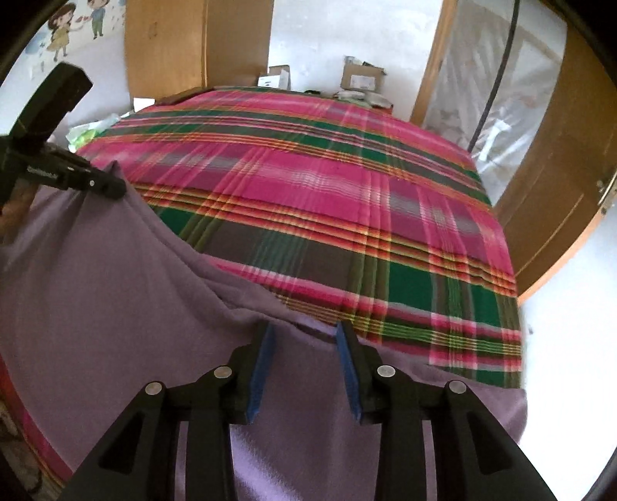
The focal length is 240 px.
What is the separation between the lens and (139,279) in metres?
0.130

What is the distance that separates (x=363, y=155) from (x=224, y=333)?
266 millimetres

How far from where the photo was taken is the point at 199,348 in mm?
112

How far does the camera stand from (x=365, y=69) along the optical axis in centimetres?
88.8

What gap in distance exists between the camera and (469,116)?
3.464 ft

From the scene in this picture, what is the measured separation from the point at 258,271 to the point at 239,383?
0.092 m

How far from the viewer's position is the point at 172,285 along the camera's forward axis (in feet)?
0.424

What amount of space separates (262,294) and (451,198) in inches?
10.02

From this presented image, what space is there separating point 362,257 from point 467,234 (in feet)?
0.443

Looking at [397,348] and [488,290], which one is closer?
[397,348]

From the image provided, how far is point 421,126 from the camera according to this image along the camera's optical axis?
3.539ft

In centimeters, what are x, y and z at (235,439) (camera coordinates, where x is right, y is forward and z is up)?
(-3.4, 8.7, -8.3)

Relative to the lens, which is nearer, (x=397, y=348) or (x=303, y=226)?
(x=397, y=348)

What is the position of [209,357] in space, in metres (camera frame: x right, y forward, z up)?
(-0.051, 0.110, -0.048)

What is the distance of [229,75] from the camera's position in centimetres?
92.1

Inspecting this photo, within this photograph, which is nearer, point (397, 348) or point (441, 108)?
point (397, 348)

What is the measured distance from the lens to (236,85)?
101.5cm

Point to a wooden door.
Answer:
[559,185]
